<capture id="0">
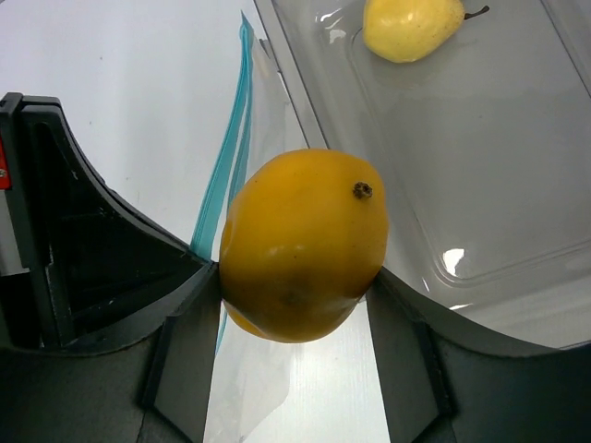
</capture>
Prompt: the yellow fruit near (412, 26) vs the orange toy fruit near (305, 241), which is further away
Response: The yellow fruit, I'd say.

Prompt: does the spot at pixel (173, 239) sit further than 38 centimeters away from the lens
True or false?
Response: False.

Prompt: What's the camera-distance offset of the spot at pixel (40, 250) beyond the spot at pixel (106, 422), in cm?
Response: Approximately 6 centimeters.

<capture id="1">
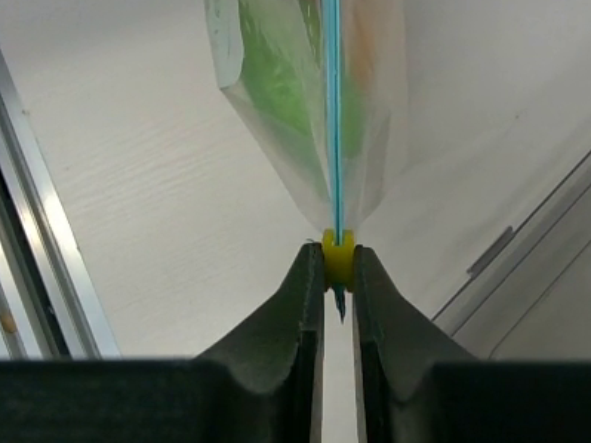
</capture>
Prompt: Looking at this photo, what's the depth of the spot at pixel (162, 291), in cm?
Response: The spot at pixel (162, 291) sits about 40 centimeters away.

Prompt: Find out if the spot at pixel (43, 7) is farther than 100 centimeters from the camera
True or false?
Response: False.

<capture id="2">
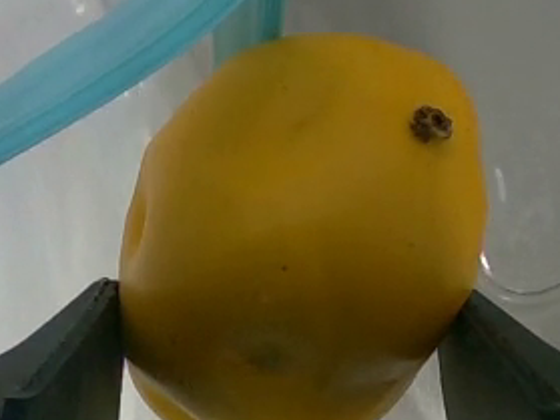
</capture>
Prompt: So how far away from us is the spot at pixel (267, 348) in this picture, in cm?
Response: It's 12 centimeters away.

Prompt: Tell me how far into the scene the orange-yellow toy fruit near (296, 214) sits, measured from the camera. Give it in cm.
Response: It's roughly 11 centimeters from the lens.

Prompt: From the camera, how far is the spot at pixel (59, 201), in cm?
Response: The depth is 32 centimeters.

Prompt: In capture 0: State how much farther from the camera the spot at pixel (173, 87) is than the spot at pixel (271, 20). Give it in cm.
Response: by 14 centimeters

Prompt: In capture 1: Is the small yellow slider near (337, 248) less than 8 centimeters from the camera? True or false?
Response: False.

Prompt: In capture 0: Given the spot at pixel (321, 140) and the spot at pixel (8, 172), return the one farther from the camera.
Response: The spot at pixel (321, 140) is the more distant one.

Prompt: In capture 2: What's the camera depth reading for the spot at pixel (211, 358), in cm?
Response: I'd estimate 12 centimeters.

